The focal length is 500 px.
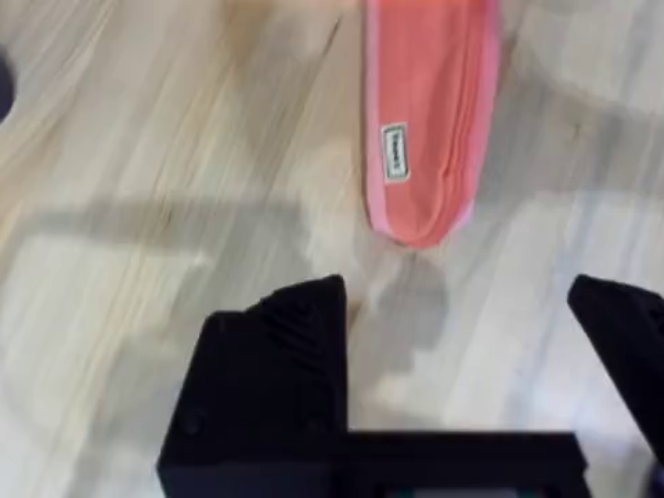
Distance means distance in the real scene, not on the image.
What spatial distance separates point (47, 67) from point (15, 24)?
0.103 feet

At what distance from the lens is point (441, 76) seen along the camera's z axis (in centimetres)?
31.7

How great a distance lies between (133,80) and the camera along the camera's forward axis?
0.336 m

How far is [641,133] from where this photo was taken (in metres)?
0.420

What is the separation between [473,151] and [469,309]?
131 millimetres

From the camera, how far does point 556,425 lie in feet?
1.309

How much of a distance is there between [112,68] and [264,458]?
308 millimetres

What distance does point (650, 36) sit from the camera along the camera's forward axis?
1.398ft

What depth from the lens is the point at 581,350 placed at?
0.403 metres

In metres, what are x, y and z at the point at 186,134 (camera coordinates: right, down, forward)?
(-0.098, -0.076, 0.342)

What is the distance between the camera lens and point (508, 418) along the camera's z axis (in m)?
0.389

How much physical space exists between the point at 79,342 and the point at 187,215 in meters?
0.106

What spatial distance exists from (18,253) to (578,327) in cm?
40.9

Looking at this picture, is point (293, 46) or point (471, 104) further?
point (293, 46)

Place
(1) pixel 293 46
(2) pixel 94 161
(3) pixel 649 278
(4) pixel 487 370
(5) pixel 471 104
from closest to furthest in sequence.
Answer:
(5) pixel 471 104
(2) pixel 94 161
(1) pixel 293 46
(4) pixel 487 370
(3) pixel 649 278

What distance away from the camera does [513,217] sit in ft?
1.288

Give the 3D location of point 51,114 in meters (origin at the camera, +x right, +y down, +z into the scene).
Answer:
(-0.177, -0.085, 0.325)

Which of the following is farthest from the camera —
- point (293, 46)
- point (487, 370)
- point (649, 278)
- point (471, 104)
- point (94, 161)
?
point (649, 278)

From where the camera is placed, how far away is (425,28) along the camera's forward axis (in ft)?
1.082

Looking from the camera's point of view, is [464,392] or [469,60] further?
[464,392]

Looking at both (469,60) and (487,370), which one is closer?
(469,60)

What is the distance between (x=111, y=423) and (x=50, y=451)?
3.9 centimetres

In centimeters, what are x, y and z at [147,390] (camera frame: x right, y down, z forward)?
(-12.1, 9.3, 33.3)
